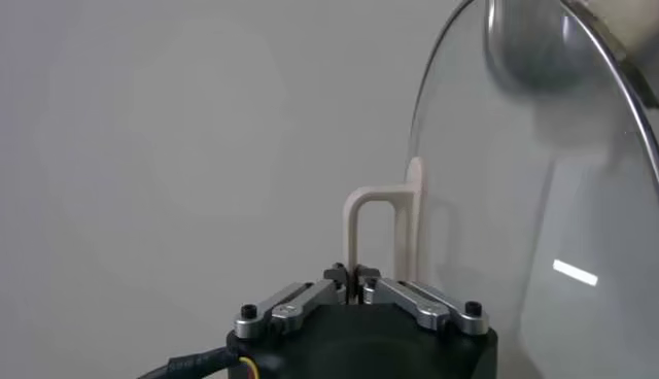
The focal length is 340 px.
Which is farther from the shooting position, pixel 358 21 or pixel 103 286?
pixel 103 286

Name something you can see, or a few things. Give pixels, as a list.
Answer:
- lid [546, 195]

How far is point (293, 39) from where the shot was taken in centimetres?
50.8

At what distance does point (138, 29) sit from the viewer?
504 mm

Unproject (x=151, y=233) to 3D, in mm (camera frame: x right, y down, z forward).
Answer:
(-315, 71, 586)

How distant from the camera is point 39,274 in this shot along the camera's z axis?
0.59 metres

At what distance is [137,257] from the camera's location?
1.954ft

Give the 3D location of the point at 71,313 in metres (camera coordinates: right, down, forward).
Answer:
(-0.482, 0.223, 0.617)

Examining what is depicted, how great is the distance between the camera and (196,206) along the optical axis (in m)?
0.58

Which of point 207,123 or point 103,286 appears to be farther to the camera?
point 103,286

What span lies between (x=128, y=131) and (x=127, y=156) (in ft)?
0.13

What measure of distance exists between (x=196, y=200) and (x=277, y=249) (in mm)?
162

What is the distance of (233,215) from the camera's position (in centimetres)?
58.1

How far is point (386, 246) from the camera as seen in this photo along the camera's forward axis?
587 millimetres

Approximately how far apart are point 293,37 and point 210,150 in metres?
0.22

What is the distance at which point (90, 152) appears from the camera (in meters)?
0.55

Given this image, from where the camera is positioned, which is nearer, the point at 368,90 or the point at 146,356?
the point at 368,90

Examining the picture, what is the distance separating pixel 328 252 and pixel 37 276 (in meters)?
0.52
